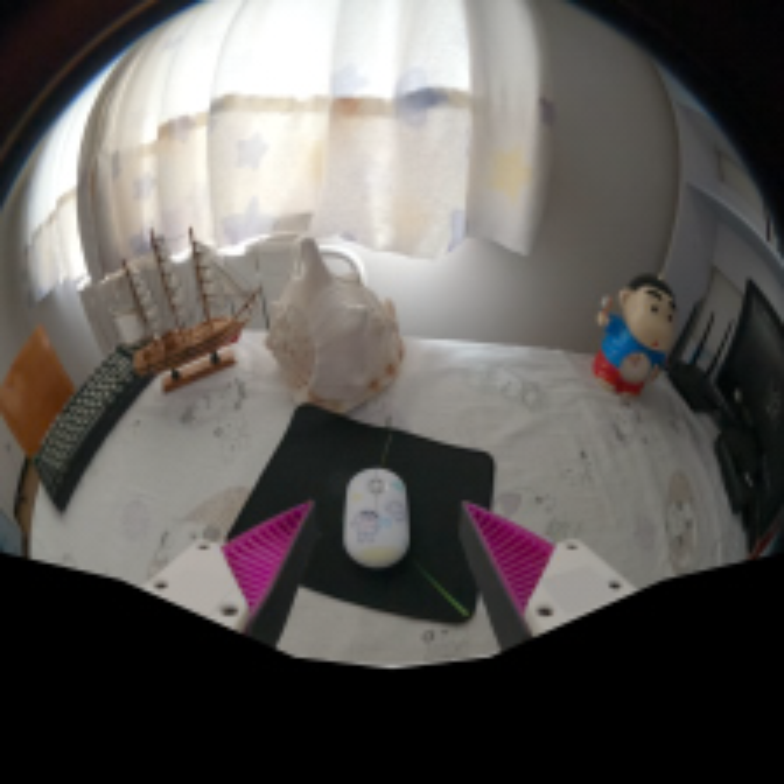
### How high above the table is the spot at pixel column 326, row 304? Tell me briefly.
It's 12.4 cm up.

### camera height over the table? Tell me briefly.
It's 29.1 cm up.

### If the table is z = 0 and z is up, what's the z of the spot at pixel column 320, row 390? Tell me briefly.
It's 2.8 cm up.

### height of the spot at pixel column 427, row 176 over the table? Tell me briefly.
Its height is 25.9 cm.

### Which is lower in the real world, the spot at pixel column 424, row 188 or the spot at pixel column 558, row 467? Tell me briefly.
It's the spot at pixel column 558, row 467.

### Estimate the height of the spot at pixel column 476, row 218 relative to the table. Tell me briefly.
It's 17.1 cm up.

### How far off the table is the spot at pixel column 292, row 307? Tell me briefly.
Its height is 10.9 cm.

